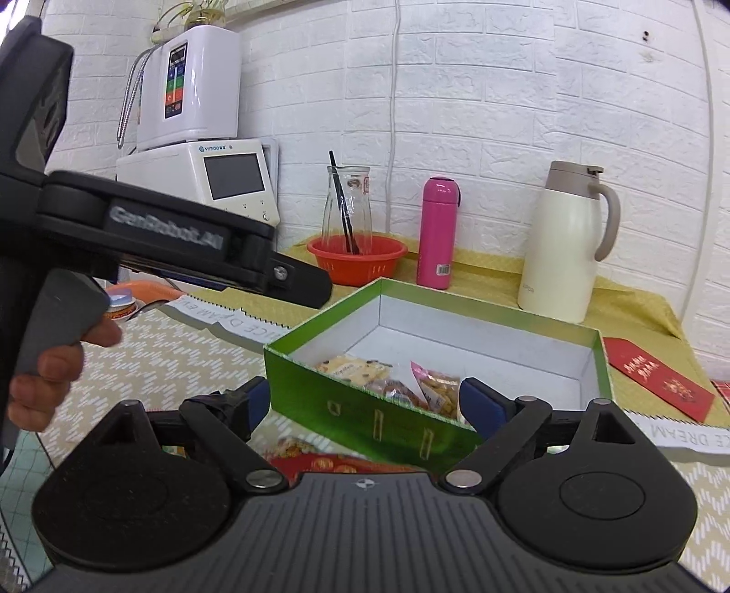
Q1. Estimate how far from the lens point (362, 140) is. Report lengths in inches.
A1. Estimated at 25.9in.

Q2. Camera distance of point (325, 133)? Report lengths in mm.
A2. It's roughly 688mm from the lens.

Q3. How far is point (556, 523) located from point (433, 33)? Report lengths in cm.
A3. I'd say 73.8cm.

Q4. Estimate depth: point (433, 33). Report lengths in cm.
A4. 51.3cm from the camera.

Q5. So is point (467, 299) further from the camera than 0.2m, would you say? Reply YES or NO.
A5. YES

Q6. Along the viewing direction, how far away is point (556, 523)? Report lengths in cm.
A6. Somewhere near 3.9cm.

